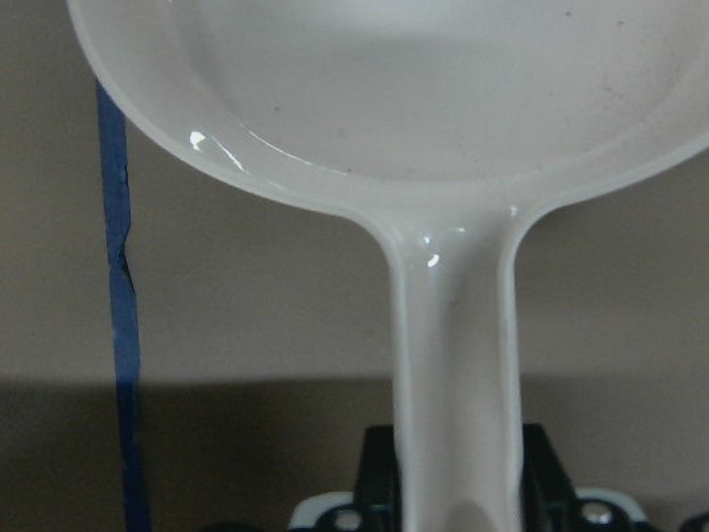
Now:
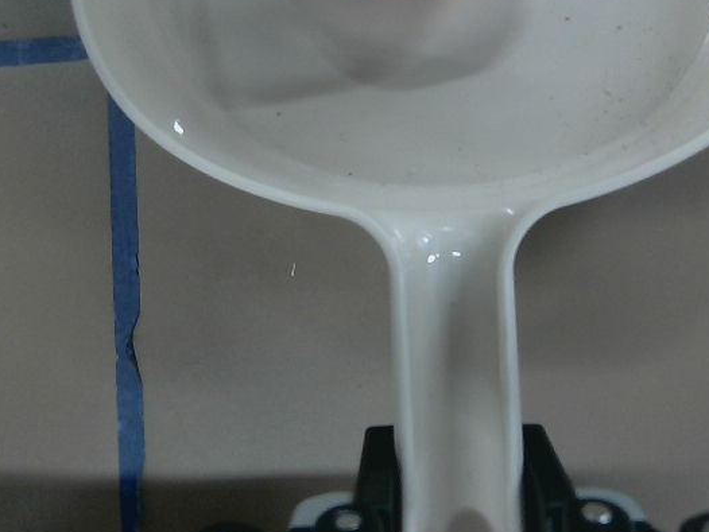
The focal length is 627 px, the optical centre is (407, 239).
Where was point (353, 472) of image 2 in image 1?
[342, 376]
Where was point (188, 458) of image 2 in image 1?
[182, 364]
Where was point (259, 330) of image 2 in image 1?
[249, 241]
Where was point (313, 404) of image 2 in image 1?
[303, 312]
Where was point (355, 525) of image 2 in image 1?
on the gripper
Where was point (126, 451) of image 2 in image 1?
[121, 357]
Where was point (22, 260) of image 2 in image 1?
[12, 172]
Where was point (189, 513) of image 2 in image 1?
[184, 416]
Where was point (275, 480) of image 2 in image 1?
[267, 384]
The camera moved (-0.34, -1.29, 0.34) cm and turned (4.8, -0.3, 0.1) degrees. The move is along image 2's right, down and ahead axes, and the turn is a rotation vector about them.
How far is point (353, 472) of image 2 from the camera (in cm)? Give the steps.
Match in image 1: (342, 376)
Lens distortion: small
Corrected for the turn = (342, 376) rotated by (-4.8, 0.3, -0.1) degrees = (344, 432)
Shift in y = 432 - 472 = -40 px
Pixels from centre = 432 - 239 = 193 px
Depth = (focal length · move down - pixels from centre · move ahead) / shift = (627 · (-1.29) - 193 · 0.34) / (-40) = (-808.83 - 65.62) / (-40) = -874.45 / (-40) = 21.9 cm
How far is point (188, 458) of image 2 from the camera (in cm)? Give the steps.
Match in image 1: (182, 364)
Lens distortion: small
Corrected for the turn = (182, 364) rotated by (-4.8, 0.3, -0.1) degrees = (181, 420)
Shift in y = 420 - 458 = -38 px
Pixels from centre = 420 - 239 = 181 px
Depth = (focal length · move down - pixels from centre · move ahead) / shift = (627 · (-1.29) - 181 · 0.34) / (-38) = (-808.83 - 61.54) / (-38) = -870.37 / (-38) = 22.9 cm
